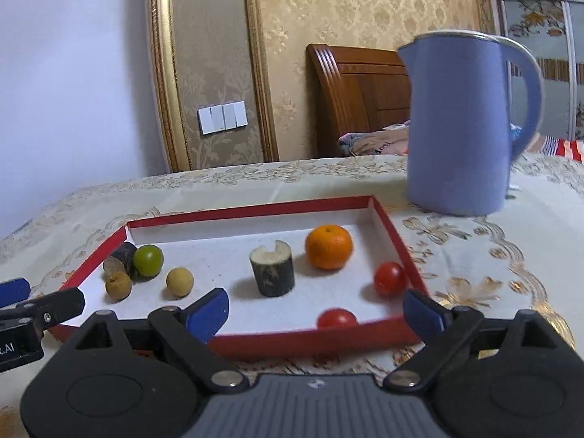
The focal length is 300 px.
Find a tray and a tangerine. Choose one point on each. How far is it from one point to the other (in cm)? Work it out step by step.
Tray: pixel (212, 244), depth ≈ 33.6 cm
Tangerine: pixel (329, 245), depth ≈ 25.7 cm
Difference across the image ≈ 13.1 cm
Depth difference = 33.6 − 25.7 = 7.9 cm
Straight-line distance = √(difference across the image² + depth difference²) = √(13.1² + 7.9²) = 15.3 cm
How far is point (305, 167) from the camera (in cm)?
59.8
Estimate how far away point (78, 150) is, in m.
0.761
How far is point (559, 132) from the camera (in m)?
2.409
